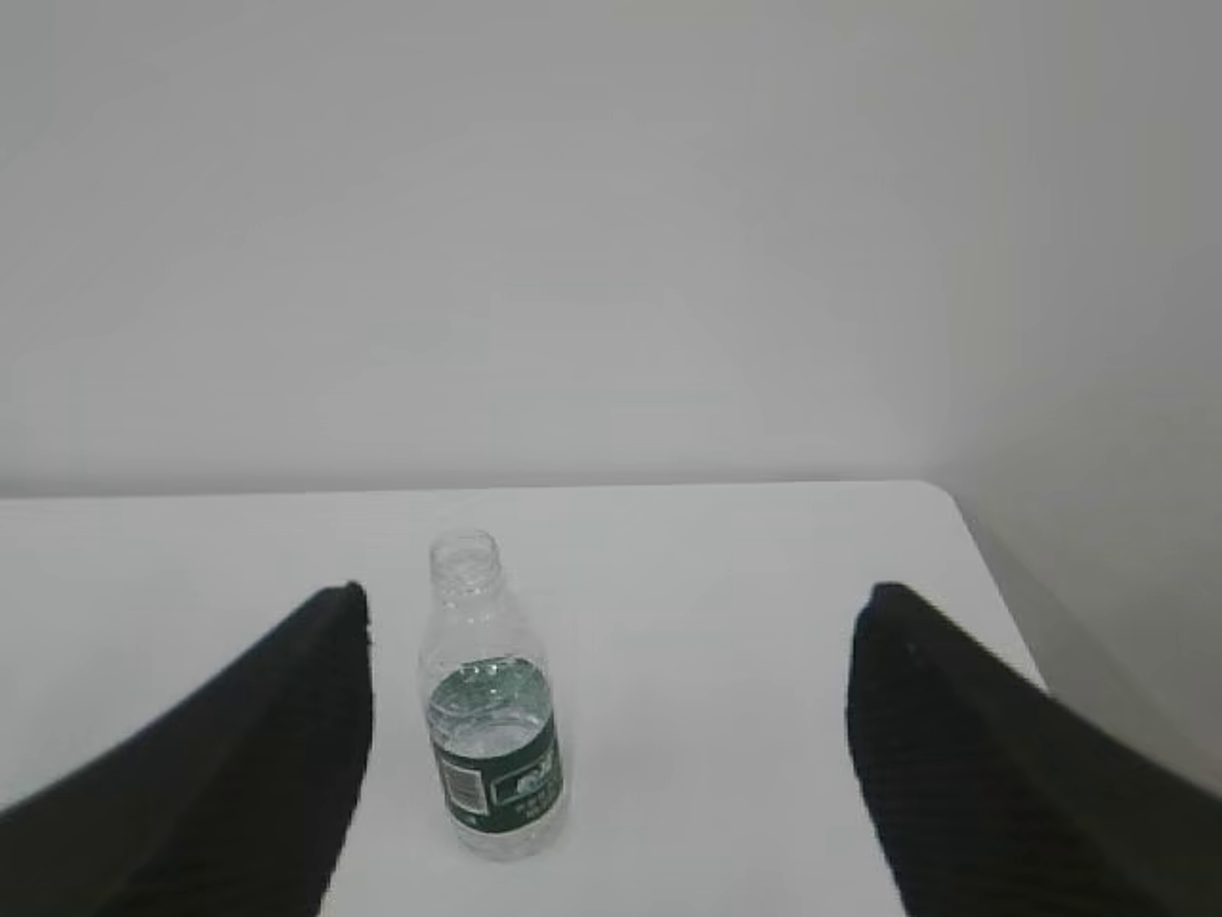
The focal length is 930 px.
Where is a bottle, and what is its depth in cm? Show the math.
Position in the image: (485, 692)
Endpoints: (425, 705), (549, 684)
Size in the image = sqrt((549 - 425)**2 + (705 - 684)**2) = 126 px
Real size ~ 5.6 cm
Distance = focal length * real size / size in the image = 930 * 5.6 / 126 = 41.3 cm
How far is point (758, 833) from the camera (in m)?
0.47
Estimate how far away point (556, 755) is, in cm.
45.4
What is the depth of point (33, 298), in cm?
67.0
